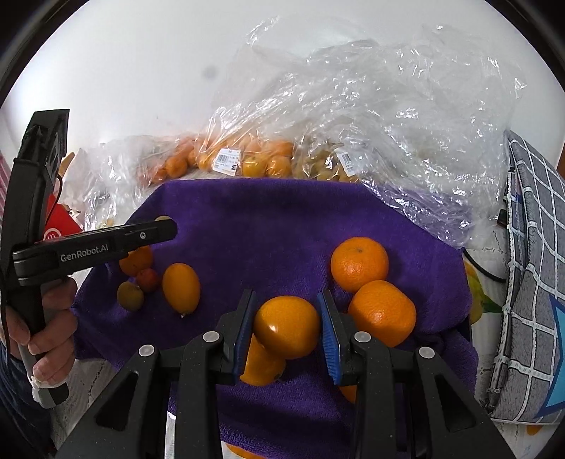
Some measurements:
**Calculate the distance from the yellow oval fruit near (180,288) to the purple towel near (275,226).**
10.6 cm

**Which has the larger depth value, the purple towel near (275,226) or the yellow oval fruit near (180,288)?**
The purple towel

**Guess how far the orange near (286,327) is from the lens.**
9.6 cm

